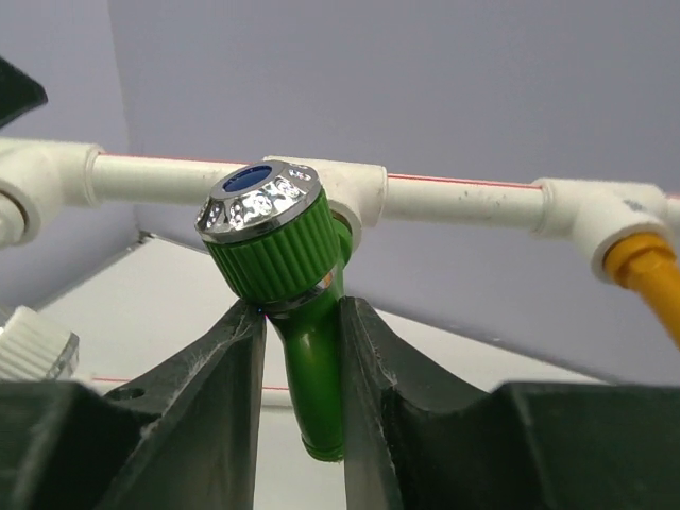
Turning the photo 90 degrees so its right edge becomes the bottom, would the white pipe at pixel (130, 180) be above or below the gripper? Return JSON.
=> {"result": "above"}
Should a hand pushing the white pipe at pixel (130, 180) toward the gripper rest on its left side, camera's view? Return JSON.
=> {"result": "yes"}
